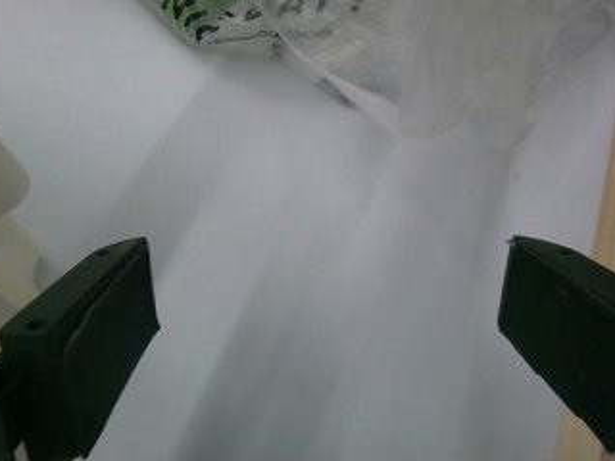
> When you look at this photo, can you tell me which of the two, the spot at pixel [10, 146] or the spot at pixel [525, 137], is positioned farther away from the camera that took it? Tell me briefly.
Looks like the spot at pixel [525, 137].
> Guess how far the spot at pixel [262, 419] is from the lens. Answer in a sentence.
I'd say 13.4 centimetres.
> What is the distance between the spot at pixel [564, 45] and the spot at pixel [527, 121], measured point to point? Tell me briefly.
Close to 6.8 centimetres.
> How far is the spot at pixel [10, 146] to the spot at pixel [512, 360]? Tell me briefly.
Somewhere around 22.2 centimetres.
> Find the distance between the spot at pixel [512, 360] and the camera. Answer in a sentence.
It's about 15.1 centimetres away.
